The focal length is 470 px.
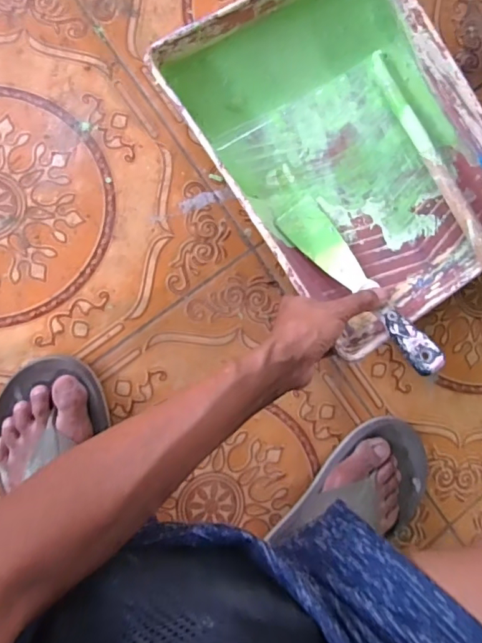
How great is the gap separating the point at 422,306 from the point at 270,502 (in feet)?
0.94

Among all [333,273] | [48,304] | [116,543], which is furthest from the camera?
[48,304]

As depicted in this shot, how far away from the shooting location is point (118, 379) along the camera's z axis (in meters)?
0.55

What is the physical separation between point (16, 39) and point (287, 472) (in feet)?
1.86

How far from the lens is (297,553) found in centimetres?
43.4

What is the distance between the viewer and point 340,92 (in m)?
0.49

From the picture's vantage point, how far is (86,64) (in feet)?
1.62

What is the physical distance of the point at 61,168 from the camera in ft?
1.68

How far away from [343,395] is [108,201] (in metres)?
0.35

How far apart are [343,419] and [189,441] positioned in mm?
283

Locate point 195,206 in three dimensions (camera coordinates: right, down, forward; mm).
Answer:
(-50, -133, 524)

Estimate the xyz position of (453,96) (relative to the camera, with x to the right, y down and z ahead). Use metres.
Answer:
(0.233, -0.246, 0.462)

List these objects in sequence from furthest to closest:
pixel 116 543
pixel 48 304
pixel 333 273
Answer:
pixel 48 304 > pixel 333 273 > pixel 116 543

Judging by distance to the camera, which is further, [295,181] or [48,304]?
[48,304]

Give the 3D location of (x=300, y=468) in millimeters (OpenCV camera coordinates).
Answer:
(72, 158, 583)

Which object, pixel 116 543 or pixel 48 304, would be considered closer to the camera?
pixel 116 543

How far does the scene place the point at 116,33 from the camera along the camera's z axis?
1.602 feet

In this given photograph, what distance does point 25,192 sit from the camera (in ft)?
1.68

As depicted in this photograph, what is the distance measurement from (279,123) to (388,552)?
399 millimetres

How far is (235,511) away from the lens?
587 mm

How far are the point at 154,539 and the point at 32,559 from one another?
0.349ft

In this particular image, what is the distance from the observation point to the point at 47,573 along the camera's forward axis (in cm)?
28.6

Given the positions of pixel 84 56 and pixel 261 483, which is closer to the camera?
pixel 84 56
